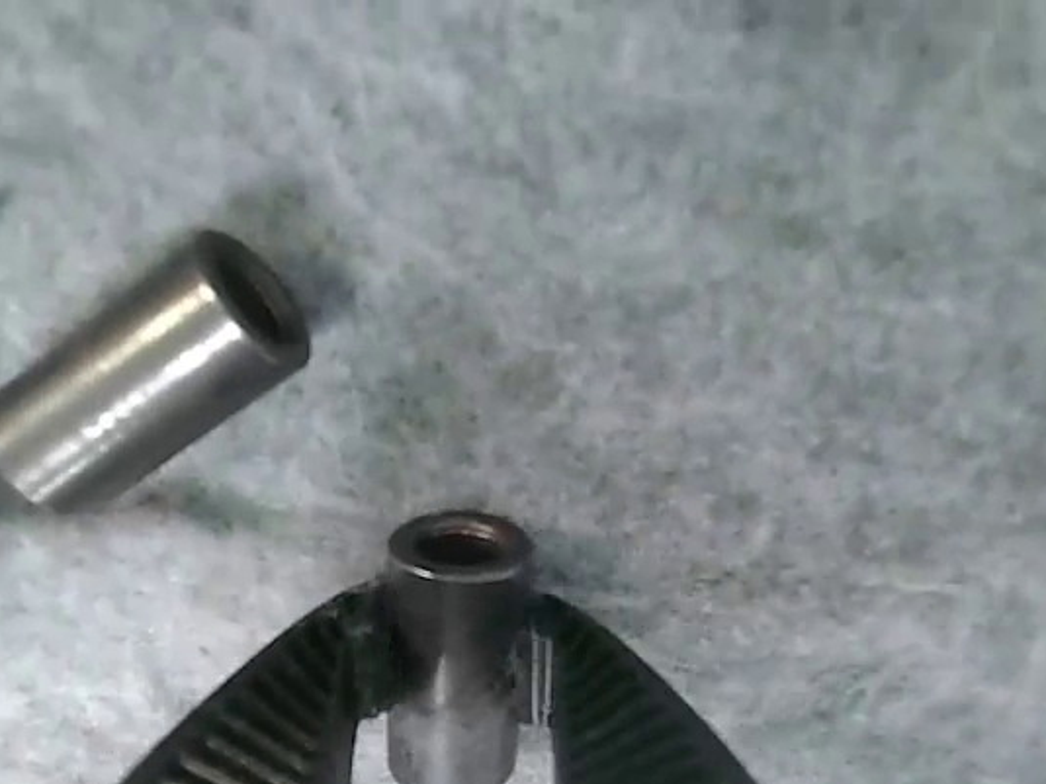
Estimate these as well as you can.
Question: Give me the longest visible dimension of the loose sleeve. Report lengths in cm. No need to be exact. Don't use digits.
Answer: Four centimetres.

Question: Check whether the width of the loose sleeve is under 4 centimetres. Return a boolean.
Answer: True

